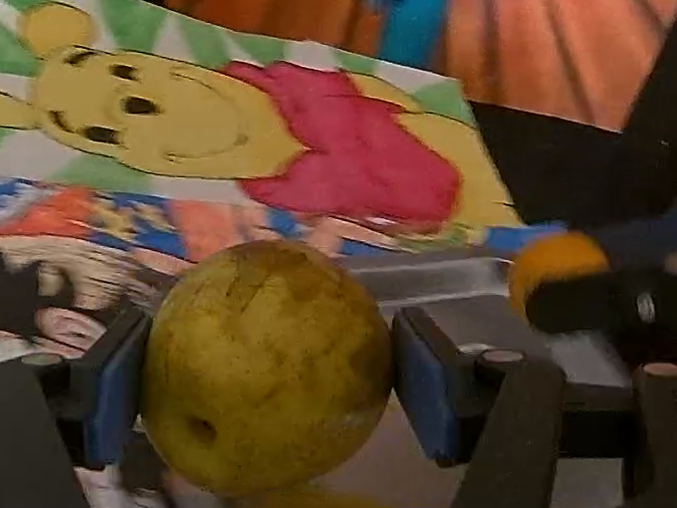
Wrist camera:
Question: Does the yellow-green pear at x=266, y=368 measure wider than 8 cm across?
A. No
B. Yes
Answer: A

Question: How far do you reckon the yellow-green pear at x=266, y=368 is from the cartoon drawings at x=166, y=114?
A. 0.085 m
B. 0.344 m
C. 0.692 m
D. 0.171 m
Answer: B

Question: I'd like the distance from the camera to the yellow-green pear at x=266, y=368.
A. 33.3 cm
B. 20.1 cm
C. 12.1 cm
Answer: C

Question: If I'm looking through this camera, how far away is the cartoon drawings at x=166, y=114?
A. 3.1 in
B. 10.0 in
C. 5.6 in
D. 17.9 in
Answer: D

